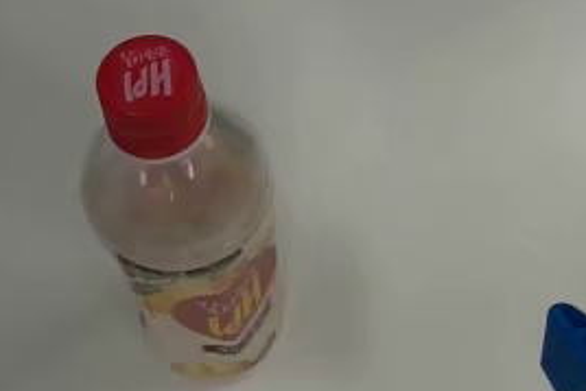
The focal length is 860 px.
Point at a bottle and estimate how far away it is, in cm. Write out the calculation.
Location: (197, 237)
Edge pixels: (106, 246), (268, 165)
Size in the image = √((268 - 106)² + (246 - 165)²) = 181 px
True size ≈ 6.1 cm
Depth = focal length · true size / size in the image = 860 · 6.1 / 181 = 29.0 cm
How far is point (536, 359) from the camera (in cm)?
40.2
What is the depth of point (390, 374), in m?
0.403
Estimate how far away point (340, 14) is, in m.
0.524
